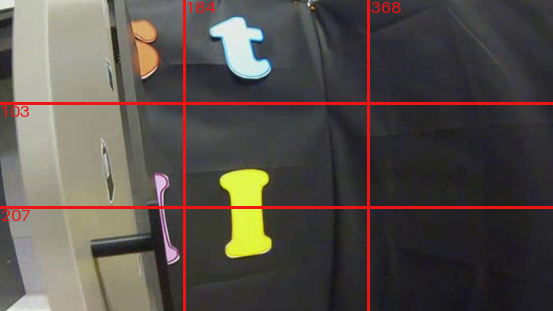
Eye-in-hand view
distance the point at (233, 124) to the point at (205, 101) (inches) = 4.5
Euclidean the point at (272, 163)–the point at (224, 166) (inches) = 6.1
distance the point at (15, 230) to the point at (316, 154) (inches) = 35.6
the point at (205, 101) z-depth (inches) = 38.5
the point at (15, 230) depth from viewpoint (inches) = 22.3
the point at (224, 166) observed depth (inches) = 38.9
